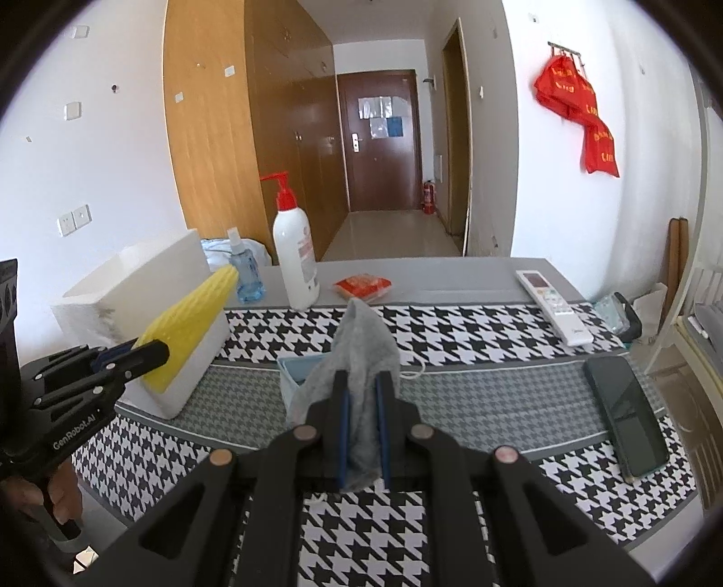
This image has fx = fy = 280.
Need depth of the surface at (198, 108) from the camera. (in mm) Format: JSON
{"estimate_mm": 1014}
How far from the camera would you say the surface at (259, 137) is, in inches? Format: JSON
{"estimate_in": 47.2}
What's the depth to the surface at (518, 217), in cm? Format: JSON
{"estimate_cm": 112.4}
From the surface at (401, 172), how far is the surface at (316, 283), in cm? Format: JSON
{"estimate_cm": 354.1}
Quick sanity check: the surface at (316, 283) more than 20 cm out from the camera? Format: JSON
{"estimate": true}
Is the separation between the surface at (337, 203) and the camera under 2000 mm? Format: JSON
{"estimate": false}
